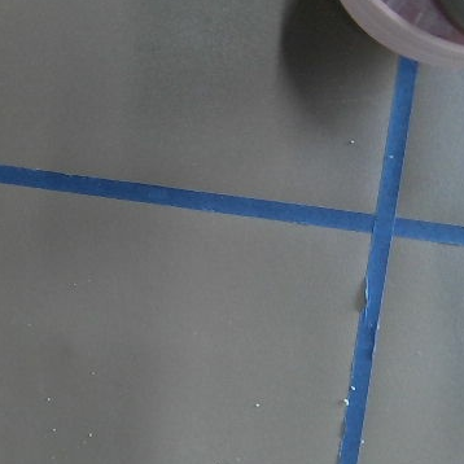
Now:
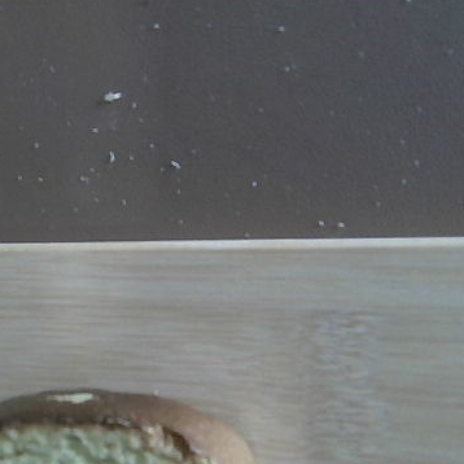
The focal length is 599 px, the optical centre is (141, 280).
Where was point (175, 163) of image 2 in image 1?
out of view
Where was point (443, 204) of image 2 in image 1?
out of view
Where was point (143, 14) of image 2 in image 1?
out of view
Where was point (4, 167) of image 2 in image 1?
out of view
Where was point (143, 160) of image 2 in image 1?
out of view
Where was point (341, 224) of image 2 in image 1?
out of view
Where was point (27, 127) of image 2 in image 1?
out of view
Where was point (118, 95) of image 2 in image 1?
out of view
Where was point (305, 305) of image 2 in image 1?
out of view
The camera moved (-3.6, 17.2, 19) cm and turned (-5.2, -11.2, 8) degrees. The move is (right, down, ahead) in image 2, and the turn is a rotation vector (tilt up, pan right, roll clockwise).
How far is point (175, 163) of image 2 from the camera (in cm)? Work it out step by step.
Match in image 1: out of view, so can't triangulate
Estimated depth: about 17.1 cm
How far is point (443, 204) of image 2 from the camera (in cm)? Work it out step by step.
Match in image 1: out of view, so can't triangulate
Estimated depth: about 15.5 cm
